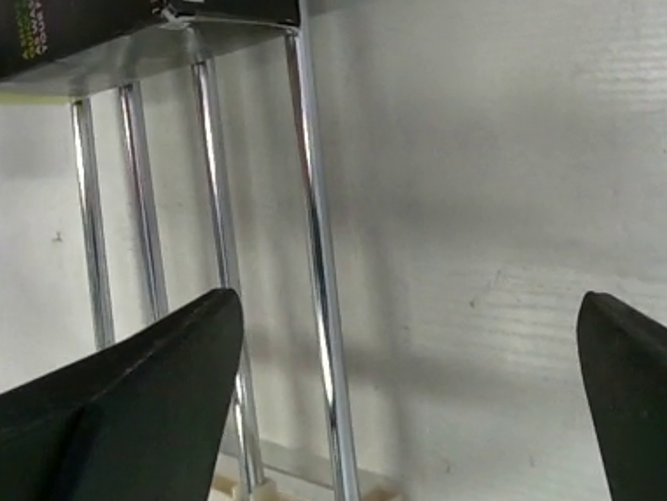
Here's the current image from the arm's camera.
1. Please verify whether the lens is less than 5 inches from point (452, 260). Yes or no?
No.
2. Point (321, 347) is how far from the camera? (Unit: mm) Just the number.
264
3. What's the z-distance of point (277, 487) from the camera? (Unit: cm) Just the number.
31.6
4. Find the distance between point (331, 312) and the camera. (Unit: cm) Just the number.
26.1
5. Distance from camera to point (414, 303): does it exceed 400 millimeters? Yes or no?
No.
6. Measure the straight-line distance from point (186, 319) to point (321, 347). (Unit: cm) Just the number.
14.3
